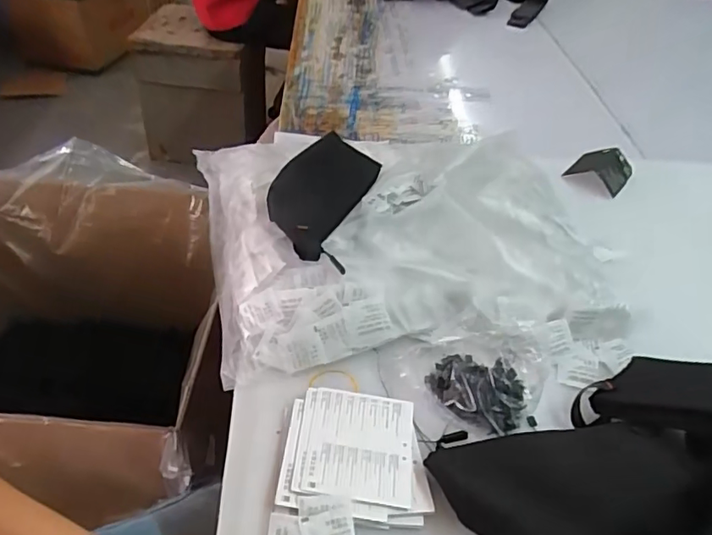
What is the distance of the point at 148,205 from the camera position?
1020mm

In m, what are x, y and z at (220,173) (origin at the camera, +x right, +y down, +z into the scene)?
(-0.183, -0.127, 0.712)

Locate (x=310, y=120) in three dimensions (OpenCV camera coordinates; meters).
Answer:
(-0.081, -0.258, 0.939)

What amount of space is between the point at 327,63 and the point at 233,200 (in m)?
0.578

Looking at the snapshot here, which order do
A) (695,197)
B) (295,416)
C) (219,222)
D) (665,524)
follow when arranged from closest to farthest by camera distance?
1. (665,524)
2. (295,416)
3. (219,222)
4. (695,197)

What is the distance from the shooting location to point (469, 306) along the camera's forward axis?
1.882 ft

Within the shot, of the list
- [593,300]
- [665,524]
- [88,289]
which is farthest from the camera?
[88,289]

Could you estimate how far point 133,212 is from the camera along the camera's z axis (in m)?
1.028

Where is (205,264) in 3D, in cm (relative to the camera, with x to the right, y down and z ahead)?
(-30.3, -0.7, 106.3)

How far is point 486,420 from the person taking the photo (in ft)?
1.642

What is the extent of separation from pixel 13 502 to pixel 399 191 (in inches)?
21.15

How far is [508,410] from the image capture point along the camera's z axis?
508mm

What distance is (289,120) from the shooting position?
928 millimetres

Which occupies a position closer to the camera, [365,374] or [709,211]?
[365,374]

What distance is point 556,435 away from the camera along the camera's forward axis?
48.8cm

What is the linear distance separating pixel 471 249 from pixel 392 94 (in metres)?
0.546

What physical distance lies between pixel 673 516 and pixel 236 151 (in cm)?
61.4

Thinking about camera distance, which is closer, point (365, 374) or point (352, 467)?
point (352, 467)

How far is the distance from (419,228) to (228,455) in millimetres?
307

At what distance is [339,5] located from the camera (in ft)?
5.086

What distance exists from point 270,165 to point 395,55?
0.677m

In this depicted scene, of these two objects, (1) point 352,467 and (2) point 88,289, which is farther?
(2) point 88,289

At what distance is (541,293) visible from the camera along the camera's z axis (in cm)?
59.3
